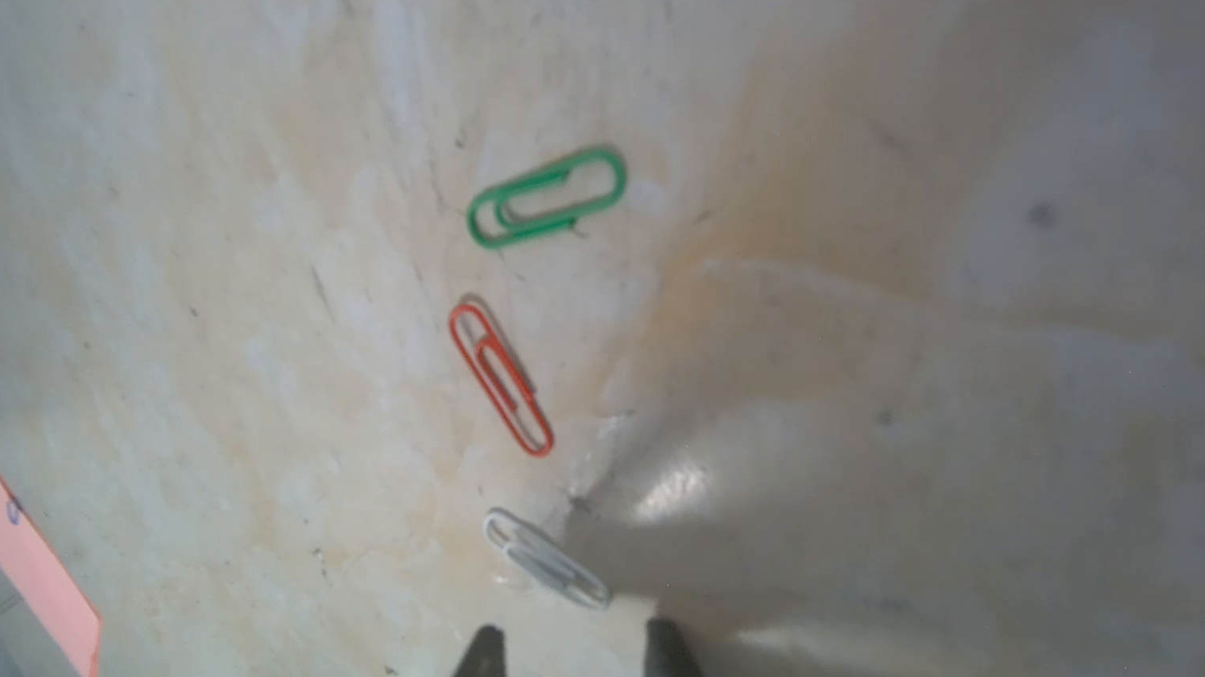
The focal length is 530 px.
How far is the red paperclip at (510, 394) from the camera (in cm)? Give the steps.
Real size ≈ 2.8 cm
Edges: (456, 306), (546, 452)
Size in pixels = √((546 − 456)² + (452 − 306)²) = 172 px
Distance = focal length × real size ÷ size in pixels = 530 × 2.8 ÷ 172 = 8.6 cm
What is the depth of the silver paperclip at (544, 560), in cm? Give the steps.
Real size ≈ 2.7 cm
Edges: (486, 514), (604, 608)
Size in pixels = √((604 − 486)² + (608 − 514)²) = 151 px
Distance = focal length × real size ÷ size in pixels = 530 × 2.7 ÷ 151 = 9.5 cm
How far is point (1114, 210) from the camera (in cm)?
4.8
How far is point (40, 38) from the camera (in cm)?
12.8
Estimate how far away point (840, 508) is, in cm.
6.9
